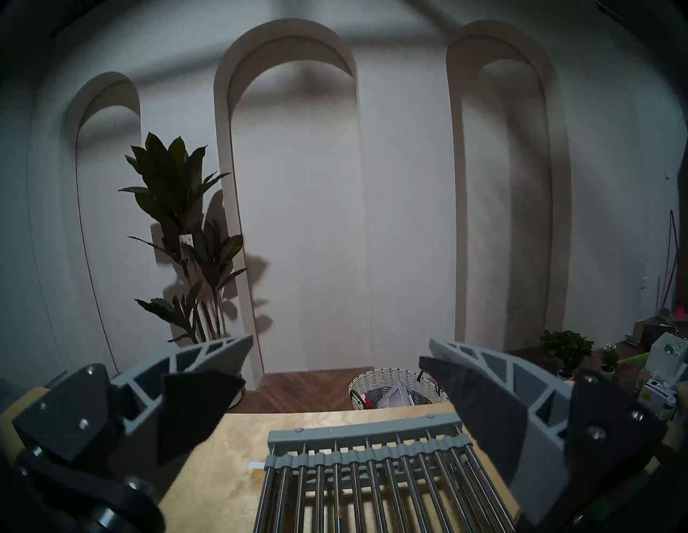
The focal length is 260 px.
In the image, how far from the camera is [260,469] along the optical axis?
0.313 m

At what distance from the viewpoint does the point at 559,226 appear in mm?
1523

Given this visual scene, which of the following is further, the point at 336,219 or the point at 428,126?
the point at 336,219

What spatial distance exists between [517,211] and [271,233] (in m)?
1.603

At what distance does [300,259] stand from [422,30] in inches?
59.60

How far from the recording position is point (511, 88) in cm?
145.6

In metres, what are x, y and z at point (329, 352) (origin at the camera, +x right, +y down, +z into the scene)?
(-0.074, 0.598, 1.789)

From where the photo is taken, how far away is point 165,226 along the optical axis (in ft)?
3.934

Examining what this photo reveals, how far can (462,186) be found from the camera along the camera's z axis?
62.19 inches

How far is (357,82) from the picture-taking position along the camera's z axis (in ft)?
4.411

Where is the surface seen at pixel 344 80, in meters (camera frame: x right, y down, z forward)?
(0.021, -1.113, 1.465)

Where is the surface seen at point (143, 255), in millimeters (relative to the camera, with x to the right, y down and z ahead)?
(-1346, -72, 1649)

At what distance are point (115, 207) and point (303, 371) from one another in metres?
1.740

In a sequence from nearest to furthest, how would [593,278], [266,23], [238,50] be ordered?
1. [266,23]
2. [238,50]
3. [593,278]

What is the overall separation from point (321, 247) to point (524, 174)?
55.24 inches

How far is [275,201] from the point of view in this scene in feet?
5.248

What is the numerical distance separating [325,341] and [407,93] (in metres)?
1.582

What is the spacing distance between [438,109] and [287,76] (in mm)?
913

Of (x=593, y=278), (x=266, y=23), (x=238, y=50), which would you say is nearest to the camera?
(x=266, y=23)

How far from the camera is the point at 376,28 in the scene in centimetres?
123.6

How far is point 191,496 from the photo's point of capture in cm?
26.3

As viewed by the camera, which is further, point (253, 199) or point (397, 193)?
point (253, 199)
